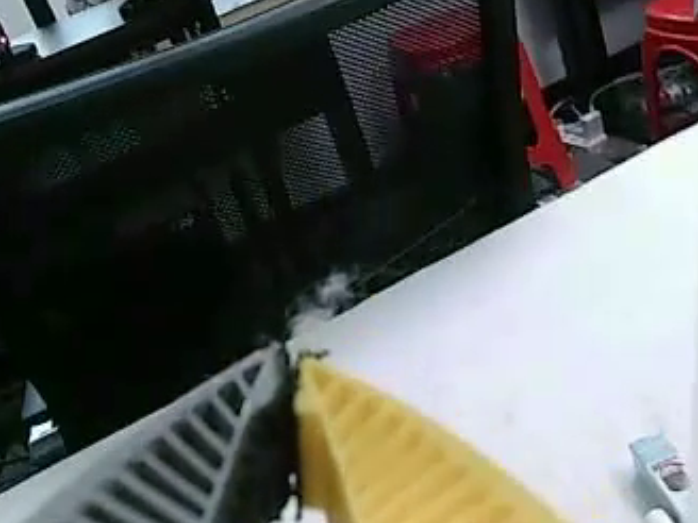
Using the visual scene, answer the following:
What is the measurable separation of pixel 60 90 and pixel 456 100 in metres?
0.281

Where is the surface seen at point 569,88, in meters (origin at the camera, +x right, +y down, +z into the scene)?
(0.523, -0.411, 2.253)

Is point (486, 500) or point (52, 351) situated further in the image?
point (52, 351)

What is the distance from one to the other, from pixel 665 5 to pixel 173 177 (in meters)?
1.512

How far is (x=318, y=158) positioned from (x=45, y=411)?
0.317 m

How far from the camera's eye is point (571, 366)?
0.485m

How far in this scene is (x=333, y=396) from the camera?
11.6cm

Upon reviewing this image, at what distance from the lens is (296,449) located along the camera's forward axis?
12.1cm

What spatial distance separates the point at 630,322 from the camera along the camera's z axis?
19.69 inches

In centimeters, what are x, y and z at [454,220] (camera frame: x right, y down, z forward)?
(8.4, -3.3, 76.1)

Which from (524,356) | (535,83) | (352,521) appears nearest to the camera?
(352,521)

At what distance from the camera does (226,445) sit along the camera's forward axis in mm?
106

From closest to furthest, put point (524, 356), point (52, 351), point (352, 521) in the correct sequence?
1. point (352, 521)
2. point (524, 356)
3. point (52, 351)

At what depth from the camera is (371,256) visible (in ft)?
2.402

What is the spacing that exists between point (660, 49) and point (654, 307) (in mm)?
1509

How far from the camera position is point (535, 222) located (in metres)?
0.623

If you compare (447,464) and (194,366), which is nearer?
(447,464)

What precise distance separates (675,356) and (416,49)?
27.7 centimetres

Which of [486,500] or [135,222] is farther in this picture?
[135,222]

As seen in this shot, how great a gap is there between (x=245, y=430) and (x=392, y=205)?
0.615 meters

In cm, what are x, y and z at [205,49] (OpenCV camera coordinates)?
(-8.5, -12.5, 56.2)

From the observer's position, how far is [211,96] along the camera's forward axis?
0.586m

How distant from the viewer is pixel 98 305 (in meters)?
0.677
